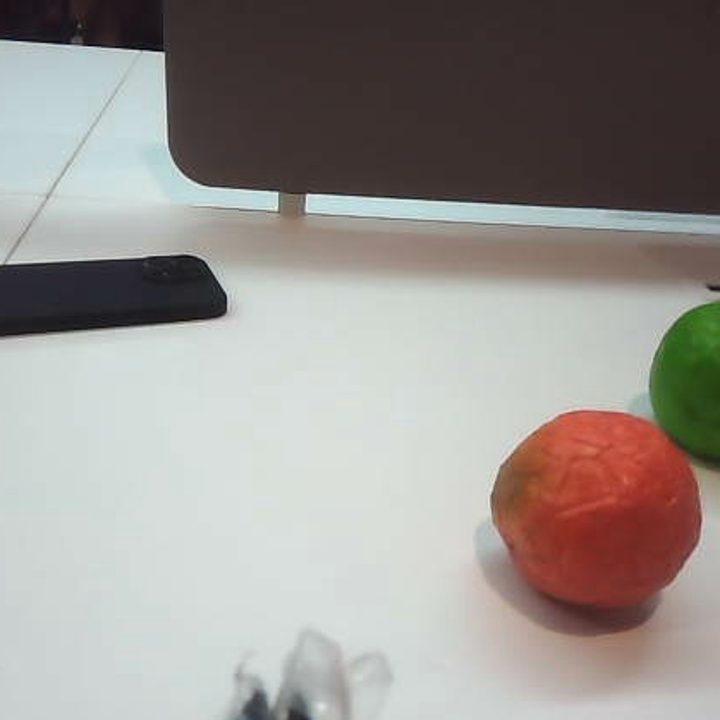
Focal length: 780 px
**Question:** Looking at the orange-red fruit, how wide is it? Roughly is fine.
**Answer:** roughly 7 centimetres

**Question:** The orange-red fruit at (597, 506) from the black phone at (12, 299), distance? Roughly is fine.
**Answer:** roughly 36 centimetres

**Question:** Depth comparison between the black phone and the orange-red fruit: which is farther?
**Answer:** the black phone

